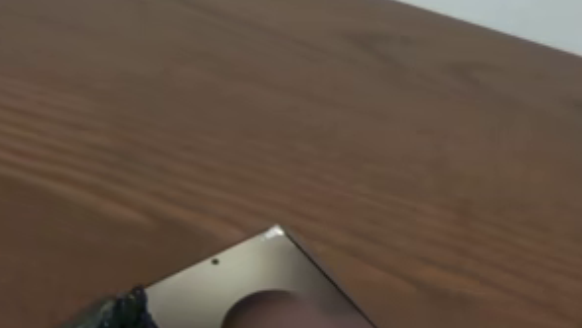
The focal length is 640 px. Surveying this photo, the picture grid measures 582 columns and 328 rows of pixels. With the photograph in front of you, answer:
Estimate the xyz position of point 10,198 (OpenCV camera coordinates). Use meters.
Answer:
(-0.126, 0.015, 0.328)

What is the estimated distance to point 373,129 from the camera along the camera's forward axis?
423mm

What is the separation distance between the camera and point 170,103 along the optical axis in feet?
1.327

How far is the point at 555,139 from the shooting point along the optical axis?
45.7cm

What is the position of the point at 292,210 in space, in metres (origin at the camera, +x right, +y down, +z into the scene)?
(0.003, 0.024, 0.352)

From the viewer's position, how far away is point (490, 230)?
36.5 cm

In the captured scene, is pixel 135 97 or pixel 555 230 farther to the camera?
pixel 135 97

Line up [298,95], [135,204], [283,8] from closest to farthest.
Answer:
[135,204], [298,95], [283,8]

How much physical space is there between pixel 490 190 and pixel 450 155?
0.124ft

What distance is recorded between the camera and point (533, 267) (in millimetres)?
348

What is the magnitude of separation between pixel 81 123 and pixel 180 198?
0.252ft

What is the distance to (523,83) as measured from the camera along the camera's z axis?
0.515m

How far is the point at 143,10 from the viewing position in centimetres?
48.4

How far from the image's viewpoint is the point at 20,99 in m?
0.383

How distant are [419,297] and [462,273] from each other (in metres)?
0.032

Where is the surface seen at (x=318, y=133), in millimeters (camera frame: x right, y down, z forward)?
(18, -19, 408)

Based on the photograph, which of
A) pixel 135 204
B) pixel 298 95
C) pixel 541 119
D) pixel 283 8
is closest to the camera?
pixel 135 204

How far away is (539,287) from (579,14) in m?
0.332

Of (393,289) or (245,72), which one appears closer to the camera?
(393,289)

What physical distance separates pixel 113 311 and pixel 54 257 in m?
0.227

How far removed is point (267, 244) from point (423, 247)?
87mm

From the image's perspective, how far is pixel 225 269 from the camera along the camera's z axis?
0.302m

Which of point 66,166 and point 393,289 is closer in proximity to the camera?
point 393,289
